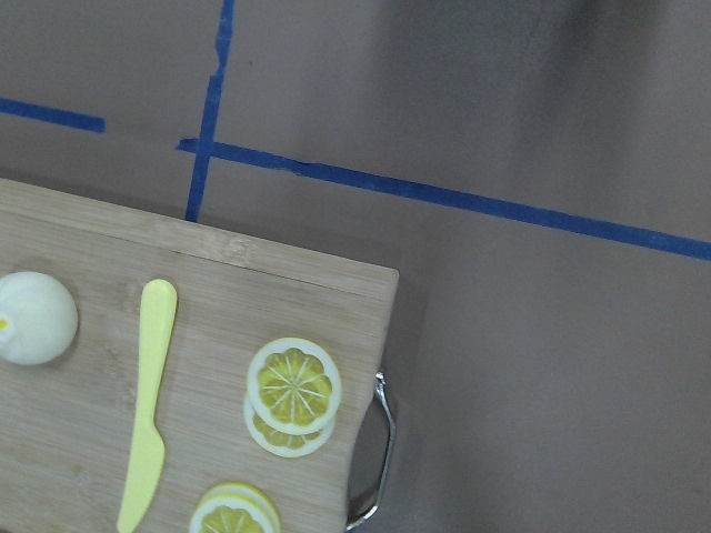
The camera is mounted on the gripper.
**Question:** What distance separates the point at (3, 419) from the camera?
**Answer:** 34.6 cm.

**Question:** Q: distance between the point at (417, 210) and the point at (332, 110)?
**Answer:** 8.1 cm.

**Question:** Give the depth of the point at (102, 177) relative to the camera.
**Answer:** 34.5 cm.

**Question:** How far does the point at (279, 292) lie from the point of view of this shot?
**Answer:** 31.3 cm.

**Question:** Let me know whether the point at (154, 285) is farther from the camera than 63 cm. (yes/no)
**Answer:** No.

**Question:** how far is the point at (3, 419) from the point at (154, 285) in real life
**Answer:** 14.8 cm.

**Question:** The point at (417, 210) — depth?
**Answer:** 31.4 cm.

